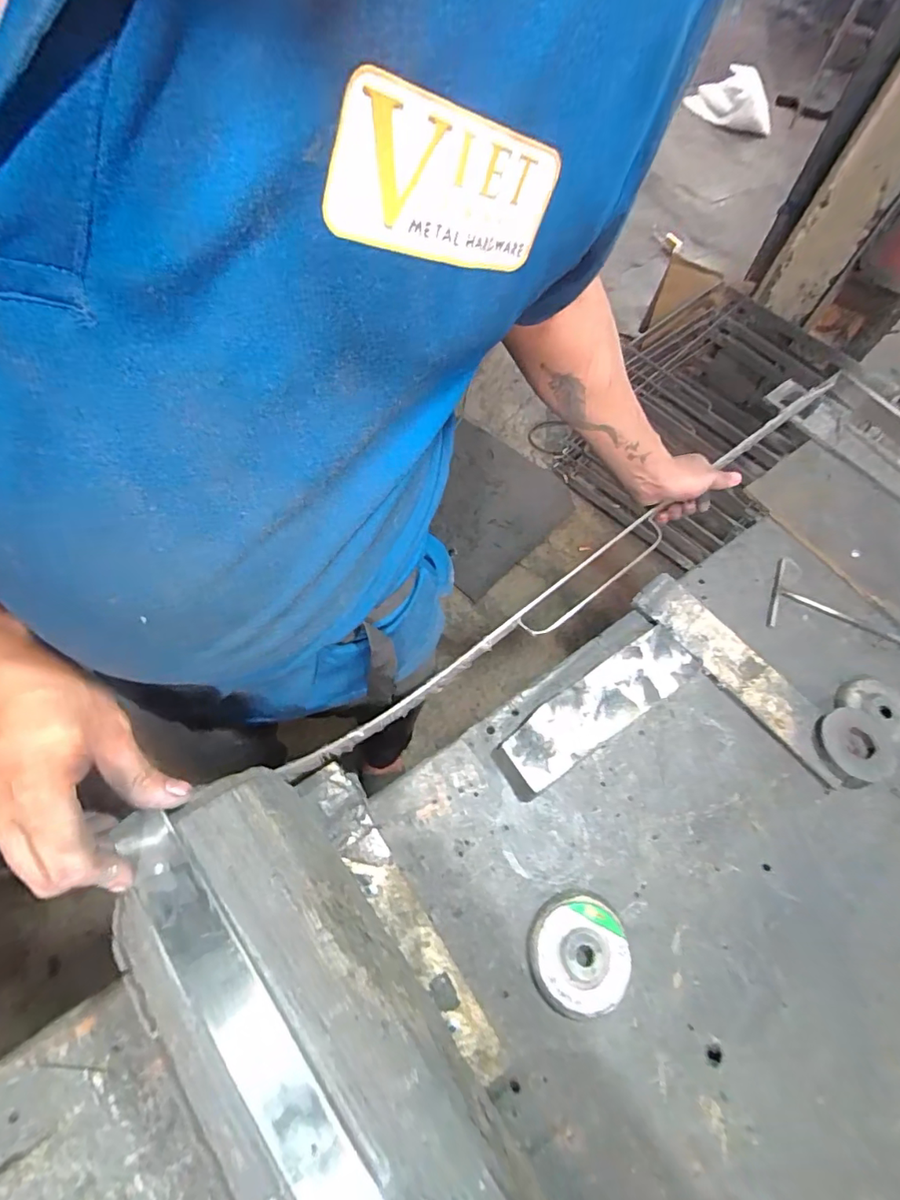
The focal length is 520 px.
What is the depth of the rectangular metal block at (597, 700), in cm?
52.3
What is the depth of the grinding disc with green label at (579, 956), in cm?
42.7
